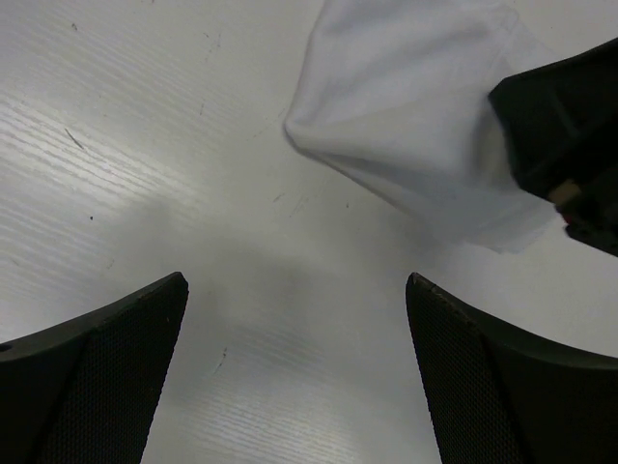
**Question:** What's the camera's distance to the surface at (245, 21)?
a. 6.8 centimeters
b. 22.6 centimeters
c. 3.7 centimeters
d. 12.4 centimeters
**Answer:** b. 22.6 centimeters

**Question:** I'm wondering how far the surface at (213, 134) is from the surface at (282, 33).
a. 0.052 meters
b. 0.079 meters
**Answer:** b. 0.079 meters

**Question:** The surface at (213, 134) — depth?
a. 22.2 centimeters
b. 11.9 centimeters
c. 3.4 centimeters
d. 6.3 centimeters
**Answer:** a. 22.2 centimeters

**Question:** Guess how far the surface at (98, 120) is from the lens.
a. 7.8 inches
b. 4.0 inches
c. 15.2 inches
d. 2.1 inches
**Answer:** a. 7.8 inches

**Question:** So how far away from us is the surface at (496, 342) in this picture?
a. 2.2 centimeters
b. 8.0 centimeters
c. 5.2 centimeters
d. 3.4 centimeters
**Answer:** b. 8.0 centimeters

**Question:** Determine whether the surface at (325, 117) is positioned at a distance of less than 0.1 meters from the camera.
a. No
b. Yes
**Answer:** a. No

